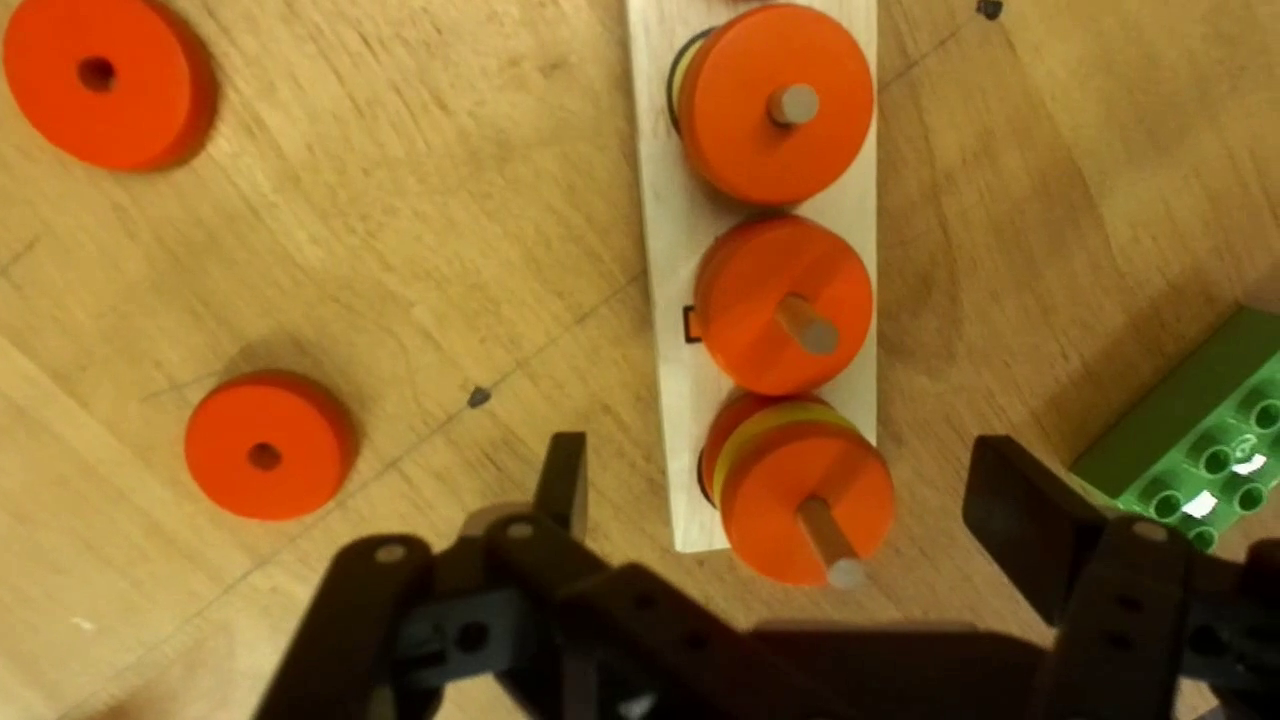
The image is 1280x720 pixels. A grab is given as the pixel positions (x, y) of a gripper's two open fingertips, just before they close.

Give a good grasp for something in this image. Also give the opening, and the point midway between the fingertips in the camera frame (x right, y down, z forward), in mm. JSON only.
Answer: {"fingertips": [[175, 357], [375, 515]], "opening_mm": 59, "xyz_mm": [-89, 19, 179]}

